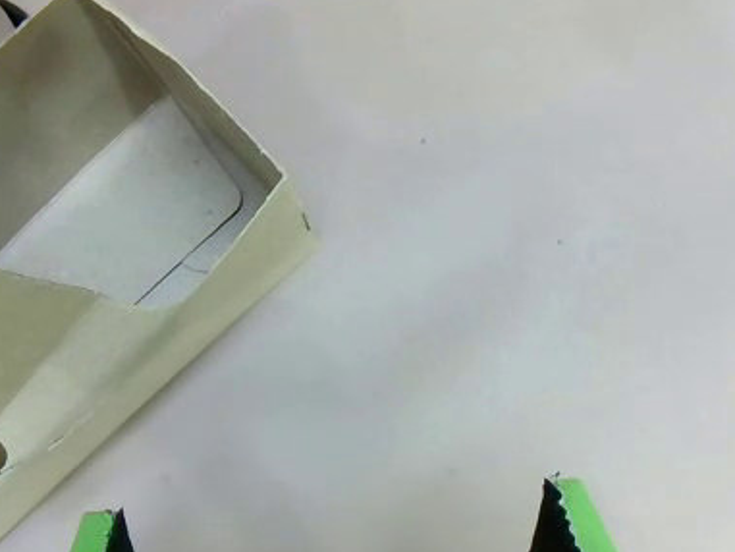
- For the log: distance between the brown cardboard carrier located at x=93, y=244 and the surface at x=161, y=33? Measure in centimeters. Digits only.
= 8.7
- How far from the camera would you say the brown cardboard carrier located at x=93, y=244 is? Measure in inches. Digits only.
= 9.6
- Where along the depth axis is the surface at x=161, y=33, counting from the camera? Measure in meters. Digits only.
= 0.257
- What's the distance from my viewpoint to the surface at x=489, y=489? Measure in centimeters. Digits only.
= 22.7
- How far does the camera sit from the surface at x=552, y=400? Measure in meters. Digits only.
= 0.231
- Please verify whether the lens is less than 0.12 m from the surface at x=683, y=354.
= no
